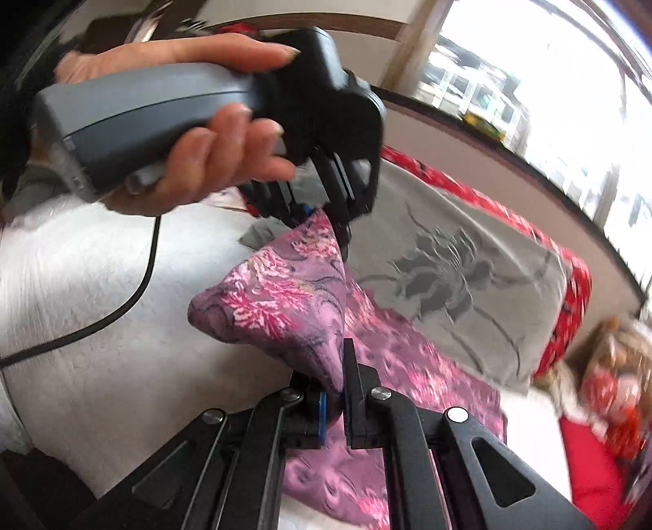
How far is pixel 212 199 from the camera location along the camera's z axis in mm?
554

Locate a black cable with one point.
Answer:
(136, 295)

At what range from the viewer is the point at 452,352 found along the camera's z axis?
361mm

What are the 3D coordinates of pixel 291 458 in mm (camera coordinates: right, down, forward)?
(-26, 127, 137)

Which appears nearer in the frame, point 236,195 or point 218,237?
point 218,237

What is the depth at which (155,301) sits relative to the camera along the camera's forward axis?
0.221 m

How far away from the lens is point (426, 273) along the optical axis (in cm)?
37.9

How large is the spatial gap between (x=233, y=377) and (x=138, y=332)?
103mm

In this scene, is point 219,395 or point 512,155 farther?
point 512,155

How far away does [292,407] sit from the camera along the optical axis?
72mm

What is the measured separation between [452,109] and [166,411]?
1166 millimetres

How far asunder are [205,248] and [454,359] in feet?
1.439

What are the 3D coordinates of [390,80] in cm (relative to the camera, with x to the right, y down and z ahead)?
(20.1, -64.1, 62.1)

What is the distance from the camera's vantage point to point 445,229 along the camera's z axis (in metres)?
0.382

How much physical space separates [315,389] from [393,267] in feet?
1.084

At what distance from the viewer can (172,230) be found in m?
0.358

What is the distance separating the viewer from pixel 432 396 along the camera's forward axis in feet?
0.836

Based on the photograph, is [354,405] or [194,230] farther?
[194,230]
